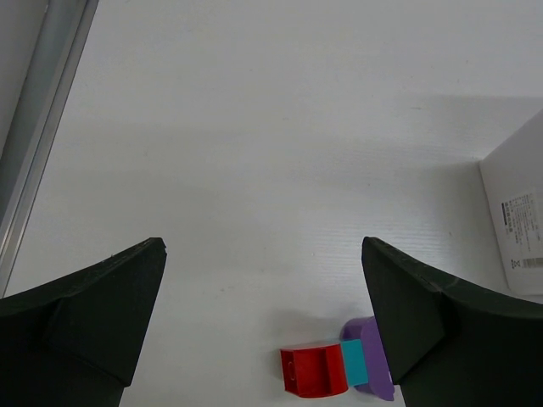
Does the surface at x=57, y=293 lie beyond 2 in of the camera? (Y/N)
Y.

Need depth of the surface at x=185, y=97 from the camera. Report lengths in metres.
Around 0.373 m.

